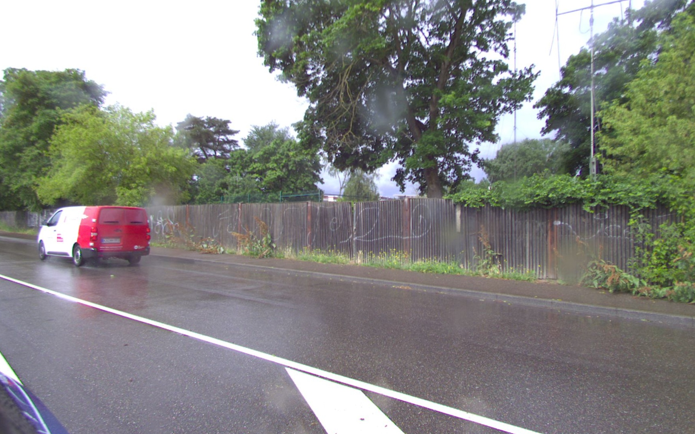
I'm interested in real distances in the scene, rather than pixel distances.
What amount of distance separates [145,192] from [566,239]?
71.6ft

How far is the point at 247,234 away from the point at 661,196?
13336mm

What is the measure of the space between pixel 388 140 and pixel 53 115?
75.0ft

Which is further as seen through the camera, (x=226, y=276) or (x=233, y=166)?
(x=233, y=166)

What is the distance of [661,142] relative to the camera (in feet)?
31.5

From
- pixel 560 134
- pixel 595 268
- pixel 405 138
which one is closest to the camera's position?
pixel 595 268

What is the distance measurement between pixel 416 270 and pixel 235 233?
29.2 ft

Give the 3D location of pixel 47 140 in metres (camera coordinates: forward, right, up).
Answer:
(27.44, -20.43, 5.05)

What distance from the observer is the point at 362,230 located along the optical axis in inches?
513

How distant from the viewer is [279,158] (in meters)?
70.2

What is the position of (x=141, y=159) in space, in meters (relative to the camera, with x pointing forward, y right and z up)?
(23.13, -11.80, 3.20)

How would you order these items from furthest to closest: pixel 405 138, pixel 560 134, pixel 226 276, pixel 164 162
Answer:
pixel 560 134
pixel 164 162
pixel 405 138
pixel 226 276

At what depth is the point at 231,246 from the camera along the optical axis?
1722cm

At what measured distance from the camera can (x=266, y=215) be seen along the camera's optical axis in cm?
1588

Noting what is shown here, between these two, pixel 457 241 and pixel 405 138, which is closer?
pixel 457 241

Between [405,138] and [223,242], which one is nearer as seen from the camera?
[223,242]

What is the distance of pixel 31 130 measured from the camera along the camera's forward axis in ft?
89.3

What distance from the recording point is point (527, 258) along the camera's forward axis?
32.9 feet

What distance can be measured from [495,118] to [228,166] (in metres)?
61.1

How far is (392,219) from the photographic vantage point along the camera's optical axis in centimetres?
1238

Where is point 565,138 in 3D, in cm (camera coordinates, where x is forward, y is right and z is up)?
(2784, 1529, 531)

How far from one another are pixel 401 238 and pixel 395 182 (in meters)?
12.0

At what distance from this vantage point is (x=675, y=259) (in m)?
8.32
